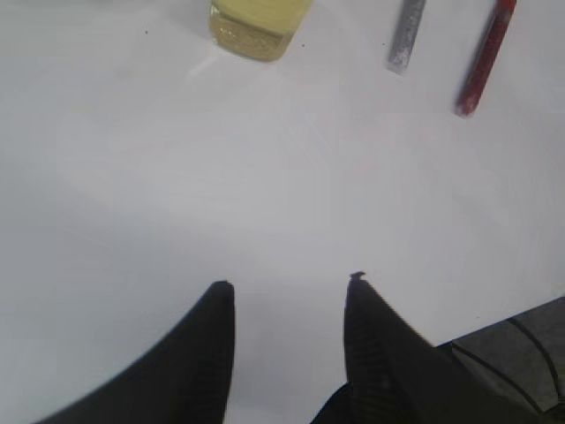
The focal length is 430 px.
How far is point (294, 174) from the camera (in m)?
0.327
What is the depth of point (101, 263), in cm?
29.5
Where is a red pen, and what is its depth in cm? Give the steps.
Pixel: (485, 58)
Edge pixels: (475, 53), (495, 60)
Apparent size = sqrt((495 - 475)^2 + (60 - 53)^2) = 21 px
Real size ≈ 1.7 cm
Distance = focal length * real size / apparent size = 430 * 1.7 / 21 = 34.8 cm
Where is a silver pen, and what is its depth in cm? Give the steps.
Pixel: (406, 35)
Edge pixels: (394, 32), (415, 38)
Apparent size = sqrt((415 - 394)^2 + (38 - 32)^2) = 22 px
Real size ≈ 1.7 cm
Distance = focal length * real size / apparent size = 430 * 1.7 / 22 = 33.2 cm
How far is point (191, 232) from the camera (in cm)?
30.8
